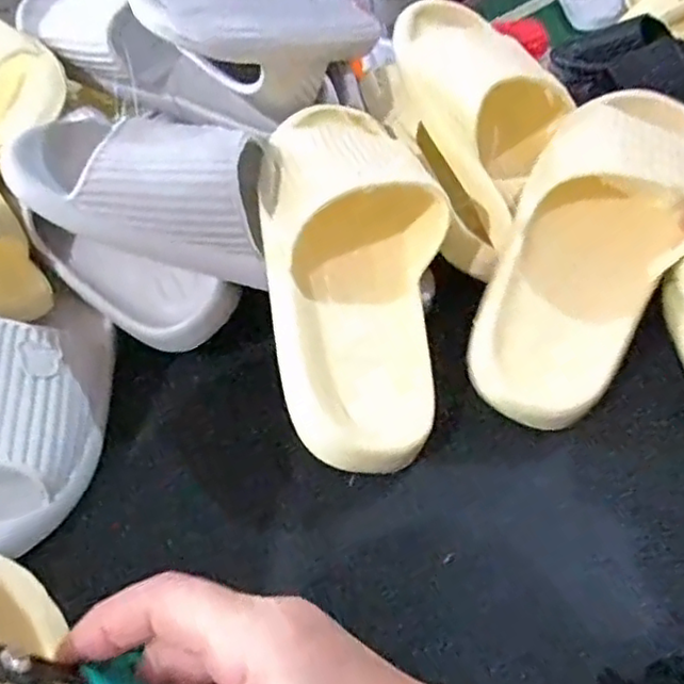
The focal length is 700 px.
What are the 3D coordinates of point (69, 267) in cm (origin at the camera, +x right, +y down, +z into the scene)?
(-18.8, -5.1, 48.3)

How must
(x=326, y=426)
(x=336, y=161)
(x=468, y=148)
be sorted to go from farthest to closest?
(x=468, y=148) > (x=336, y=161) > (x=326, y=426)

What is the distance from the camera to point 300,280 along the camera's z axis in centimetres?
40.2

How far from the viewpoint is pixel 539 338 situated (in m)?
0.397

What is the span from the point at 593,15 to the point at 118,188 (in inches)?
44.30

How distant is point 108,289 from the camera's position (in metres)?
0.470

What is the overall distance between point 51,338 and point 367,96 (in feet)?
1.036

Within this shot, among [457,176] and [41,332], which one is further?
[457,176]

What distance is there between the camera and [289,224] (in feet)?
1.335

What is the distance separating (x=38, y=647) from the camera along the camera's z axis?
245mm

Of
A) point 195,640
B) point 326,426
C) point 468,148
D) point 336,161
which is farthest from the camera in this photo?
point 468,148

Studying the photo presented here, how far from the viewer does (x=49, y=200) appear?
396mm

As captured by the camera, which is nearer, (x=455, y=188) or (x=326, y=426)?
(x=326, y=426)

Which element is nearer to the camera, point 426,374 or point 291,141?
point 426,374

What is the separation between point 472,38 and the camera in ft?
1.667

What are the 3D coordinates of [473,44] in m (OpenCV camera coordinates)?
(0.094, -0.214, 0.504)

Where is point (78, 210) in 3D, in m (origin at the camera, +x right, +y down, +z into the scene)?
(-0.148, -0.074, 0.393)

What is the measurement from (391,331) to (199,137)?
0.530ft

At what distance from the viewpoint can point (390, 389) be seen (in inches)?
15.12

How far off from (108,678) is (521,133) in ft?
1.307

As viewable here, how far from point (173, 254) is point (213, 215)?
3.8 centimetres

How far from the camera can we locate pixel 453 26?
51.8cm

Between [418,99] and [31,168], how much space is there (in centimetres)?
26.0
